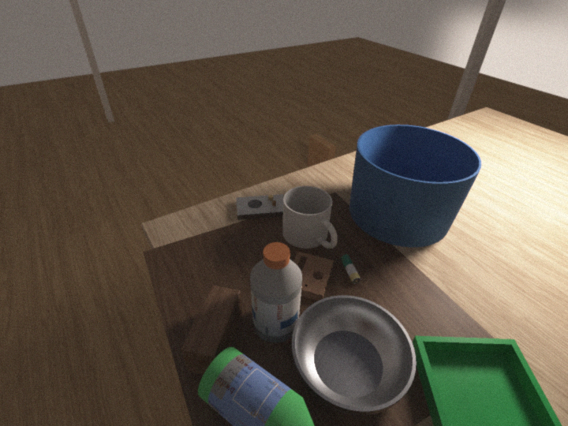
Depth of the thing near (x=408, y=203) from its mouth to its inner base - 132 millimeters
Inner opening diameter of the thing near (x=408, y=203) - 194 millimeters
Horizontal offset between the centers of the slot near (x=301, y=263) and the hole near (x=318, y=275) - 35 millimeters
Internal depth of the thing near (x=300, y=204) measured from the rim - 68 millimeters
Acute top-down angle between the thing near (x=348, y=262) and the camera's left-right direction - 77°
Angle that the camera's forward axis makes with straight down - 51°
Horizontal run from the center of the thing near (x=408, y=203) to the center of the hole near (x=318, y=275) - 244 millimeters
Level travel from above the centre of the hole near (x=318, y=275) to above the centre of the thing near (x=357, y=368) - 132 millimeters
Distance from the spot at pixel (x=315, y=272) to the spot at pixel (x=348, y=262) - 58 millimeters
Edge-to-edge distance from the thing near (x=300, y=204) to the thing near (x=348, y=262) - 21 millimeters
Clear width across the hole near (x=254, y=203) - 28 millimeters
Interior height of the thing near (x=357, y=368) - 38 millimeters
